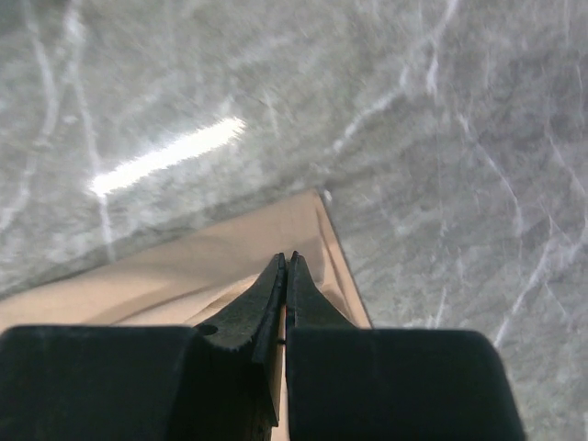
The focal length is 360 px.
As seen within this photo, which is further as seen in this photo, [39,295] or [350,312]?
[39,295]

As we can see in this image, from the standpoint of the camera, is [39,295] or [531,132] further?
[39,295]

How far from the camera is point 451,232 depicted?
0.23 metres

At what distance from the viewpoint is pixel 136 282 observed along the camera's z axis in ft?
0.85

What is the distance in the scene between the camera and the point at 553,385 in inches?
9.86

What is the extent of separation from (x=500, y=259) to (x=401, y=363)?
231 millimetres

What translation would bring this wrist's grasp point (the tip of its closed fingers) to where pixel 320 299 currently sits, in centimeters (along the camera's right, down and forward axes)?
(1.0, 0.3, -5.3)

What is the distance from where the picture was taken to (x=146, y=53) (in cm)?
21.8

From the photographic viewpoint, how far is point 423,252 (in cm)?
23.4

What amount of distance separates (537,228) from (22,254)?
0.36 meters

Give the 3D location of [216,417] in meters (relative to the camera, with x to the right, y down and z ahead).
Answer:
(-0.010, 0.025, 0.044)

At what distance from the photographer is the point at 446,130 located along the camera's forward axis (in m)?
0.21

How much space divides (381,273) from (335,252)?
0.03 meters

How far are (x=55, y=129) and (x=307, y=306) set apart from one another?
23.4 centimetres

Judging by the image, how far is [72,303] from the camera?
0.27 m

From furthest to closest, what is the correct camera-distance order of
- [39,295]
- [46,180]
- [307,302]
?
[39,295] → [46,180] → [307,302]

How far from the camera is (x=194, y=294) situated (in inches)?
10.16

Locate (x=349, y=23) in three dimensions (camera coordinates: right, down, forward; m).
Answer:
(0.027, -0.110, 0.202)

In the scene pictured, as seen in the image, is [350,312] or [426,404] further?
[350,312]

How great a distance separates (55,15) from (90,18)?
0.073ft

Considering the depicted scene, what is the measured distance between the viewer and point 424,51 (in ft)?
0.66

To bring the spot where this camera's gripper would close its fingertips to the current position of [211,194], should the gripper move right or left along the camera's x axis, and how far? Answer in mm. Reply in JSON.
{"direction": "left", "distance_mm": 53}

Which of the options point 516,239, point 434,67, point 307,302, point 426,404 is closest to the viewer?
point 426,404

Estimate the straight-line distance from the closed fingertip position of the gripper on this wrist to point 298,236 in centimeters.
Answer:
8.9

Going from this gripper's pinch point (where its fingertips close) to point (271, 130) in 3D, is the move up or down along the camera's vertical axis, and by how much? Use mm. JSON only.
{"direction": "up", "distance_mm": 72}

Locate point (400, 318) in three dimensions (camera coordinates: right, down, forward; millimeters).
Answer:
(68, 69, 248)

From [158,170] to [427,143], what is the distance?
0.17 meters
